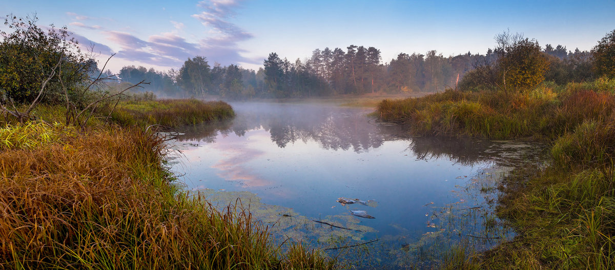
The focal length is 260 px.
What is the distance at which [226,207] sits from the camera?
3723 millimetres

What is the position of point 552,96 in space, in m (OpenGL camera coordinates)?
(8.79, 1.38, -9.20)

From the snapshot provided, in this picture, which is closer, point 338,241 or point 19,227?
point 19,227

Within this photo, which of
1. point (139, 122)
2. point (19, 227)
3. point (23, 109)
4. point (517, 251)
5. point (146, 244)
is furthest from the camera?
point (139, 122)

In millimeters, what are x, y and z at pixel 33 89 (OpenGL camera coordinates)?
(-7540, 1241, -7066)

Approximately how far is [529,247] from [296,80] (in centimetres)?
5175

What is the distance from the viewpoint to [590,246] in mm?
2090

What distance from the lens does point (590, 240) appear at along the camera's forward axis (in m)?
2.12

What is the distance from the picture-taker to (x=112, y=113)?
27.1 feet

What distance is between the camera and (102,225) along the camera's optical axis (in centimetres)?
197

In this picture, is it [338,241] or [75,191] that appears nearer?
[75,191]

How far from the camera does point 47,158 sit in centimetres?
309

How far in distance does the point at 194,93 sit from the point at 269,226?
6744 cm

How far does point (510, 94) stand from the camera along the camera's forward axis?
9680mm

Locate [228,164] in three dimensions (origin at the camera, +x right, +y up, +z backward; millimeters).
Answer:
(-1896, -700, -6148)

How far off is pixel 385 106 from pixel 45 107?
45.4ft

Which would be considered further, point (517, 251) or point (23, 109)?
point (23, 109)

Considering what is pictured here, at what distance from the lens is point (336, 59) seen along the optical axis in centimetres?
5122

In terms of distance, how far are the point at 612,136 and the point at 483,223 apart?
9.98 ft

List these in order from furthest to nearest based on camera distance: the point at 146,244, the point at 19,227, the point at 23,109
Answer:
the point at 23,109, the point at 146,244, the point at 19,227

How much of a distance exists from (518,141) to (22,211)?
31.0 ft

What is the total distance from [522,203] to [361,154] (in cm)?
390

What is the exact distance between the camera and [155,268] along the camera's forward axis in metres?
1.65
